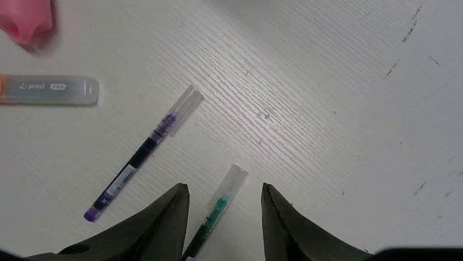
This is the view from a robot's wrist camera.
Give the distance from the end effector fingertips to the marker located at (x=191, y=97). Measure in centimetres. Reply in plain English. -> The straight-line distance between the gripper tips and the marker located at (x=191, y=97) is 14.4 cm.
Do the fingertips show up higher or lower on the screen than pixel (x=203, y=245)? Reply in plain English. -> In the camera image, the fingertips appear higher than pixel (x=203, y=245).
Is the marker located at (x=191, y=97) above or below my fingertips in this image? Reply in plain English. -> The marker located at (x=191, y=97) appears above the fingertips in the image.
